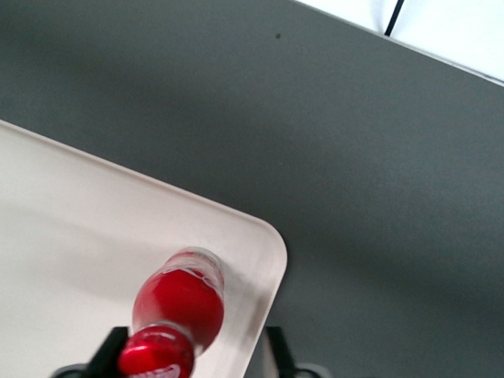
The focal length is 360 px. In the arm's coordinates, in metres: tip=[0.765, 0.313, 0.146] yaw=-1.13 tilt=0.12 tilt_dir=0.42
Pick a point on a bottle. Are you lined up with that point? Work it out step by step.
Bottle: at (180, 306)
Spot straight below the gripper: (192, 343)
Error right in the image ≈ -0.007 m
Error up in the image ≈ 0.012 m
Image right, in the arm's axes = (cos(yaw), sin(yaw)) = (cos(-1.13), sin(-1.13)) = (0.427, -0.904)
Image up, in the arm's axes = (-sin(yaw), cos(yaw)) = (0.904, 0.427)
Move = error right * image right + error up * image up = -0.007 * (0.427, -0.904) + 0.012 * (0.904, 0.427) = (0.008, 0.011) m
Target = tip + move = (0.765, 0.313) + (0.008, 0.011) = (0.773, 0.324) m
Distance to move = sqrt(0.008^2 + 0.011^2) = 0.014 m
Lined up (within 0.02 m)? 0.014 < 0.02, so yes
